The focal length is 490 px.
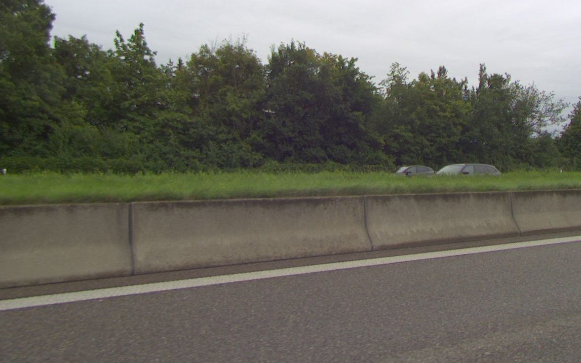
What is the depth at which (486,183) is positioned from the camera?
9209 millimetres

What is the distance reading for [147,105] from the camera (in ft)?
128

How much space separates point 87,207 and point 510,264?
212 inches

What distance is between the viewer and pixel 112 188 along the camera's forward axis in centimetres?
619

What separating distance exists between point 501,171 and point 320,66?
96.2 ft

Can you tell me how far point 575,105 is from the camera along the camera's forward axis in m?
69.5

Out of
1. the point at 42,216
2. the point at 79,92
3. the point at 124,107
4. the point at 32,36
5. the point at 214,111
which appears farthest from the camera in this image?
the point at 79,92

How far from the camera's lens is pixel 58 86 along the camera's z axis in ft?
128

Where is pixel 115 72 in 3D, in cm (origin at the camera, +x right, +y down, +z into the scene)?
(-1465, -883, 4100)

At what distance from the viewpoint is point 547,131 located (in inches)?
2231

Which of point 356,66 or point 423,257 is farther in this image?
point 356,66

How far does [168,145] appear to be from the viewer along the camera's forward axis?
36.1 metres

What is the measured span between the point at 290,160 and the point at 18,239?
3539cm

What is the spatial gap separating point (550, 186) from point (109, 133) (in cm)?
3110

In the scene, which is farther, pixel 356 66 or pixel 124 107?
pixel 356 66

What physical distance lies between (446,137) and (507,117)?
50.5 ft

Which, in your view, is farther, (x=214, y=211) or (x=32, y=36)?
(x=32, y=36)

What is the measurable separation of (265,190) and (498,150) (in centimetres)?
5186

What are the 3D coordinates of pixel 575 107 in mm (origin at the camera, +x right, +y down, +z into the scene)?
(42007, -10487, 69461)

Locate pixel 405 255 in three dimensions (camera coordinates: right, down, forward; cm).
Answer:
(164, 101, 694)

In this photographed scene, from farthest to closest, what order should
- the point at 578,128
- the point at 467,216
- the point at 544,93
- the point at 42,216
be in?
1. the point at 578,128
2. the point at 544,93
3. the point at 467,216
4. the point at 42,216

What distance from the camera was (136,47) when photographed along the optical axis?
4010 centimetres

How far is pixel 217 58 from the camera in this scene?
132ft
